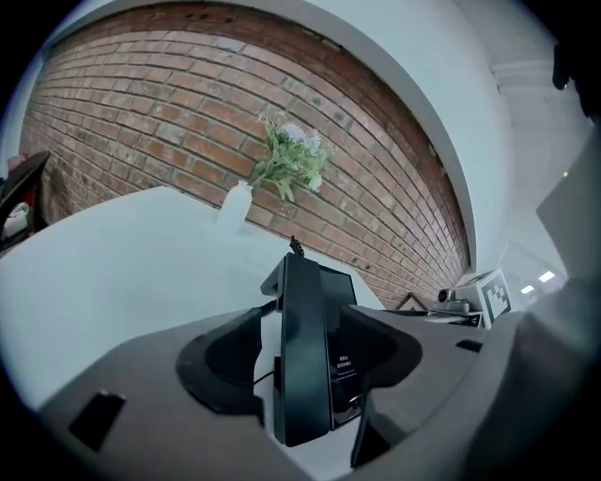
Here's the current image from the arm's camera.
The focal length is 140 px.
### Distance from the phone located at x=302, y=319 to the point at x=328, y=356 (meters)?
0.046 m

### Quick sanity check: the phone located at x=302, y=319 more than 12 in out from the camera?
No

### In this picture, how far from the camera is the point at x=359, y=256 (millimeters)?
617 mm

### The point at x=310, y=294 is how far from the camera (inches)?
5.9 in

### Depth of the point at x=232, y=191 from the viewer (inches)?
11.6 in

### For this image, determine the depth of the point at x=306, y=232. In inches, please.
20.1 in

